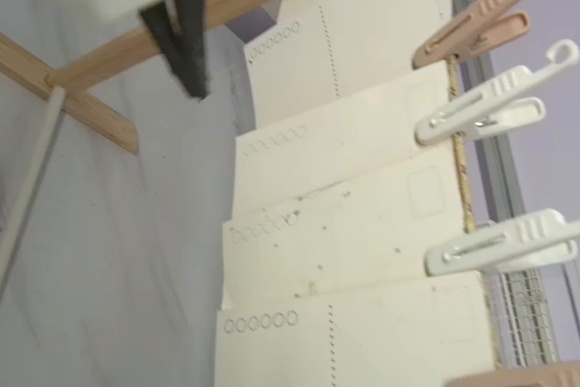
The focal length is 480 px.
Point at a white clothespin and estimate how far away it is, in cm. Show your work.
Location: (496, 109)
Opposite edges: (490, 80), (516, 127)
Span in pixels = √((516 - 490)² + (127 - 80)²) = 54 px
Actual span ≈ 2.5 cm
Distance from the camera = focal length × actual span / span in pixels = 480 × 2.5 / 54 = 22.2 cm
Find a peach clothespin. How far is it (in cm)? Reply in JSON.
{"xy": [476, 31], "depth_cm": 24.1}
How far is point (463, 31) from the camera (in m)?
0.243
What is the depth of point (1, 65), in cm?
48.9
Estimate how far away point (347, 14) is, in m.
0.296
